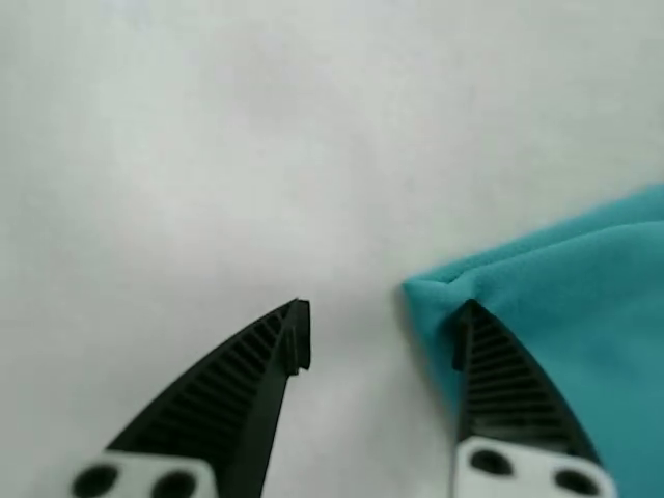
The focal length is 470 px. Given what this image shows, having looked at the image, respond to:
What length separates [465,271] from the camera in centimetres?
12.8

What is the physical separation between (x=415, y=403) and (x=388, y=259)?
4.4 centimetres

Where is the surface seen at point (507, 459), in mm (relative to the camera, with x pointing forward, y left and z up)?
(75, -28, -33)

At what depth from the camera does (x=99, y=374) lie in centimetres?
13.9

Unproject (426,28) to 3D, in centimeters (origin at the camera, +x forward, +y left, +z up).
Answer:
(12.0, -2.4, 5.6)

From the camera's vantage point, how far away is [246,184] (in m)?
0.13

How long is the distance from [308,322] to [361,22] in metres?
0.08

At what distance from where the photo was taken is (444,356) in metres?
0.13

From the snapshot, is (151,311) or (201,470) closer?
(201,470)

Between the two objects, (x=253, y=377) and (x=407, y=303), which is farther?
(x=407, y=303)

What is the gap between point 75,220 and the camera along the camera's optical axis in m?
0.13

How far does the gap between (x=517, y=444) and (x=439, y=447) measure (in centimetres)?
6.6

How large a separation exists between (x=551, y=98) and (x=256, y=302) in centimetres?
9.6

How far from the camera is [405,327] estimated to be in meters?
0.13

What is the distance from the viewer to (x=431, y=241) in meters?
0.13

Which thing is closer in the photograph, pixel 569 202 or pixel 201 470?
pixel 201 470

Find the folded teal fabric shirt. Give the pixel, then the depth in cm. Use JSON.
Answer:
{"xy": [581, 281], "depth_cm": 12.5}

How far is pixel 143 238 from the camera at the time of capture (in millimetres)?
131
